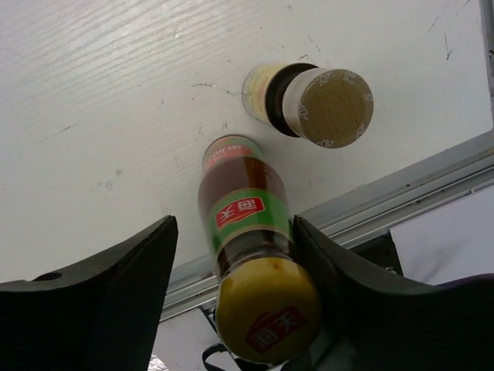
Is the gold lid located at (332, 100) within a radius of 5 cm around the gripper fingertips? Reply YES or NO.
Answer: NO
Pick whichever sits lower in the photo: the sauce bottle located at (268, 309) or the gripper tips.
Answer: the sauce bottle located at (268, 309)
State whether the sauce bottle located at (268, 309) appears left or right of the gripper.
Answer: right
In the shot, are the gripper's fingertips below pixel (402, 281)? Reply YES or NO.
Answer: NO
